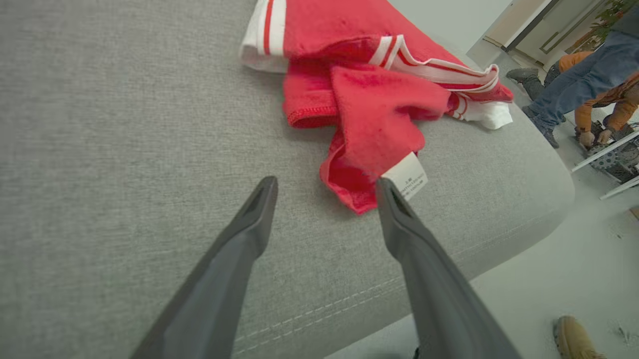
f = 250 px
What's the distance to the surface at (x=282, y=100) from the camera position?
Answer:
Estimated at 18.1 cm.
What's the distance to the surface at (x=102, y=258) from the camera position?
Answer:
Estimated at 9.9 cm.
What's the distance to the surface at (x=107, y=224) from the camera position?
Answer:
Estimated at 10.4 cm.
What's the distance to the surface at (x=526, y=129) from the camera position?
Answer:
Estimated at 41.9 cm.
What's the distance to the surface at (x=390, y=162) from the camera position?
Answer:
Estimated at 15.2 cm.
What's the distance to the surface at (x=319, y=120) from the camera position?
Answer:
Estimated at 16.6 cm.
